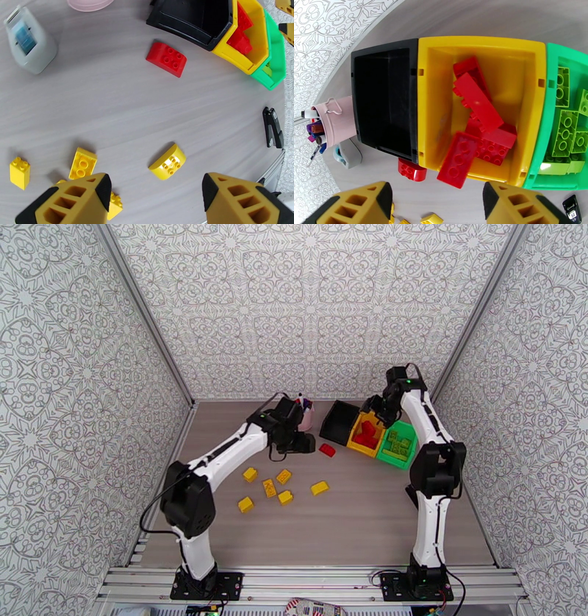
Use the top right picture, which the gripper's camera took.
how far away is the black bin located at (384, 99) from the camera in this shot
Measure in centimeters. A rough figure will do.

26 cm

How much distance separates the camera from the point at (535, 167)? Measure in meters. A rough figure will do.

0.12 m

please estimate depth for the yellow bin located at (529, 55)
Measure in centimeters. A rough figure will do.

11 cm

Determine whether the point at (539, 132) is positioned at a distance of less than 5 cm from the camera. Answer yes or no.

no

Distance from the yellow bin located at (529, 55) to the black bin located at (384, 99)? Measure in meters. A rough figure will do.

0.23 m

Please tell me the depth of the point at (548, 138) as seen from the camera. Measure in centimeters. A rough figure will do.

11 cm

